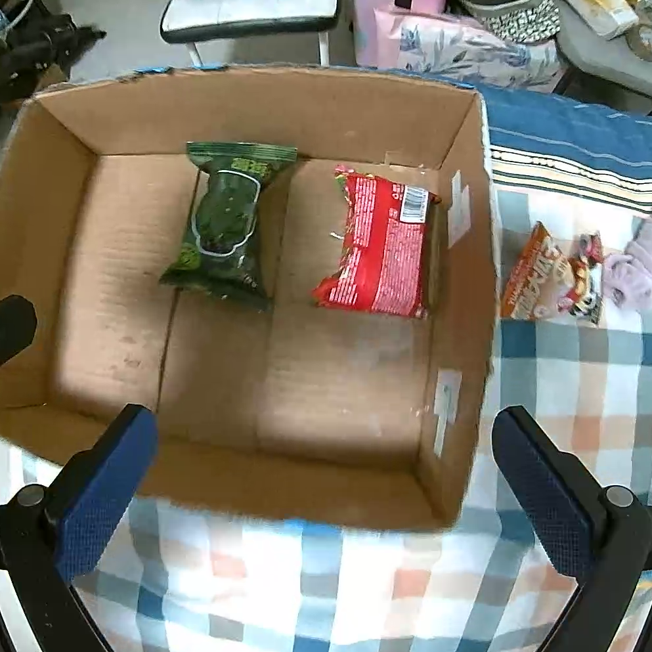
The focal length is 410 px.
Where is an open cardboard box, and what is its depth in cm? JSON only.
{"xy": [465, 266], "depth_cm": 23.3}
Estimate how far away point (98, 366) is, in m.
0.30
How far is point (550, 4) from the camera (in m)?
0.67
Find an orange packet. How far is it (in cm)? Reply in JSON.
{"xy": [530, 274], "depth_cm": 26.9}
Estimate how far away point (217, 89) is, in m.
0.24
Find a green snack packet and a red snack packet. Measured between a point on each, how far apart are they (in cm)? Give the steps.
Green snack packet: at (224, 224), depth ≈ 26.6 cm
Red snack packet: at (383, 247), depth ≈ 27.0 cm
Difference across the image ≈ 10.8 cm
Depth difference = 27.0 − 26.6 = 0.4 cm
Straight-line distance = √(difference across the image² + depth difference²) = √(10.8² + 0.4²) = 10.8 cm
